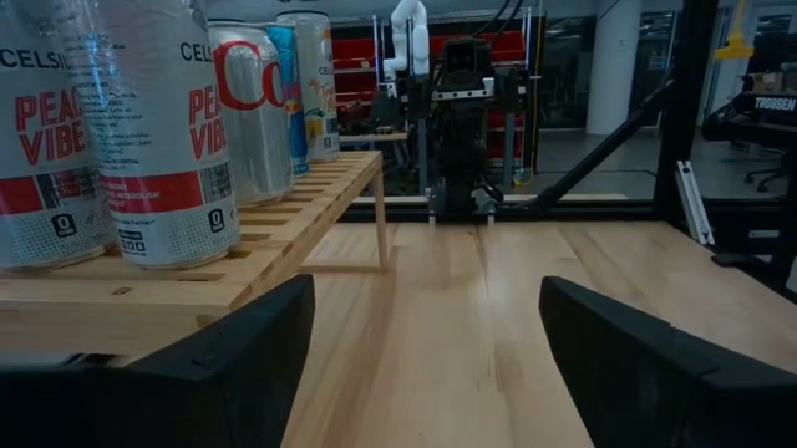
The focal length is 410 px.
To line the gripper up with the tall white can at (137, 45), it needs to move 118 millimetres left.
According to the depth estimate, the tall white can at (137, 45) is 163 millimetres from the camera.
